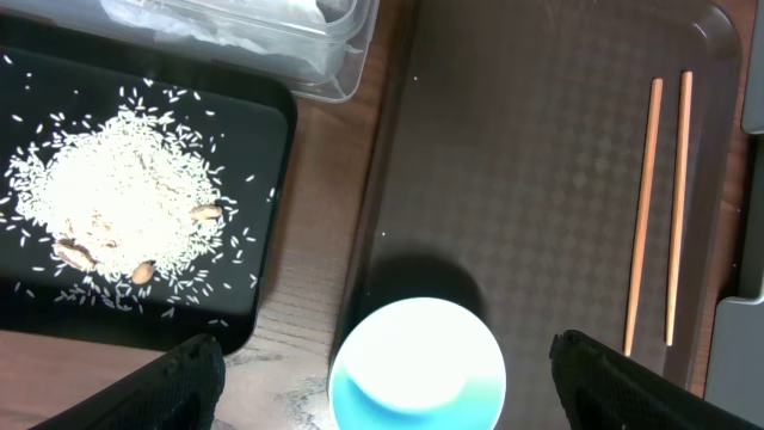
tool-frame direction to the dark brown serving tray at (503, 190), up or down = down
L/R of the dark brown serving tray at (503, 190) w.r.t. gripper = right
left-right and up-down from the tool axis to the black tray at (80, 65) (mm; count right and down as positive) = [-215, -48]
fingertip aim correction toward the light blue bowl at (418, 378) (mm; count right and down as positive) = [26, 170]
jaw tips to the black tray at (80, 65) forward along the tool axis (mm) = 219
